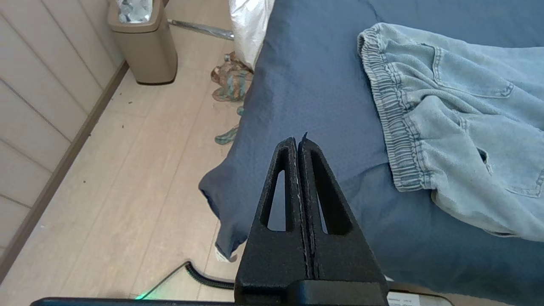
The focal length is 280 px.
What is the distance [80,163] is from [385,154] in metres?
1.118

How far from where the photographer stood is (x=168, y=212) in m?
0.980

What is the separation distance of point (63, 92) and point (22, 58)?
0.186 m

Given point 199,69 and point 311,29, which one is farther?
point 199,69

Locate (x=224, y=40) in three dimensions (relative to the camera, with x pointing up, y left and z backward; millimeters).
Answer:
(579, 241, -1377)

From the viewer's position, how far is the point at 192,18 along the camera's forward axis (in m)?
1.433

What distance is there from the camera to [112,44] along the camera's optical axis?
3.726 ft

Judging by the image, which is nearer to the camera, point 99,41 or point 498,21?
point 498,21

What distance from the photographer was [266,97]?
1.431 feet

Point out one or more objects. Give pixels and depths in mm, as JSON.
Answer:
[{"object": "gathered waistband", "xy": [397, 127], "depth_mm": 406}]

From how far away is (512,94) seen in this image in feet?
1.426

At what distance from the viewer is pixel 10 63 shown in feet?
2.461

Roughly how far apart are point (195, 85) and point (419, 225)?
3.640 feet

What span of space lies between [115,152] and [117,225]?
0.972 ft

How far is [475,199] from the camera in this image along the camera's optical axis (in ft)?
1.092

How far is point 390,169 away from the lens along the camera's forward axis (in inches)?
15.48

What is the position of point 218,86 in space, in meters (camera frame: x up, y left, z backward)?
(0.318, 0.248, -1.258)

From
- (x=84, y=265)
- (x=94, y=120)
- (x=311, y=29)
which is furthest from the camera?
(x=94, y=120)
